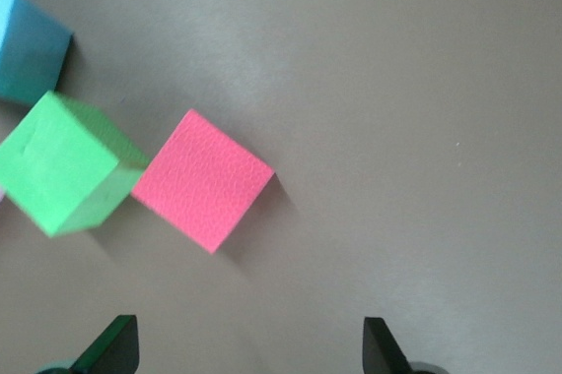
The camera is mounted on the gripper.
Question: With x increasing to the right across the image, is the x-coordinate of the green block at pixel column 57, row 161 greater than that of the red block at pixel column 205, row 178?
Answer: No.

Question: Suppose a fan blew on the green block at pixel column 57, row 161 from the side that faces the centre of the picture. Which way would it get pushed, left or right?
Answer: Left.

